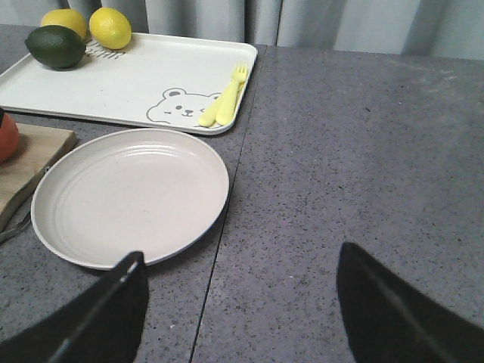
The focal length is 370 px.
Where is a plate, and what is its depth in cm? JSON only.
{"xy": [140, 189], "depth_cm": 42.2}
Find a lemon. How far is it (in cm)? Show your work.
Location: (110, 26)
Edges: (98, 41), (123, 15)
Apparent span = √((123 - 98)² + (41 - 15)²) = 36 px
Actual span ≈ 6.2 cm
Distance from the camera = focal length · actual span / apparent span = 370 · 6.2 / 36 = 63.7 cm
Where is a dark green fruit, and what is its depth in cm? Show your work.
Location: (56, 45)
Edges: (45, 64), (64, 26)
Apparent span = √((64 - 45)² + (64 - 26)²) = 42 px
Actual span ≈ 6.6 cm
Distance from the camera = focal length · actual span / apparent span = 370 · 6.6 / 42 = 58.1 cm
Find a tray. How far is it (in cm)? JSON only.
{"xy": [137, 85], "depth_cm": 58.7}
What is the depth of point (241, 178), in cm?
43.9
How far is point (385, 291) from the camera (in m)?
0.084
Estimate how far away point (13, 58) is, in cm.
65.2
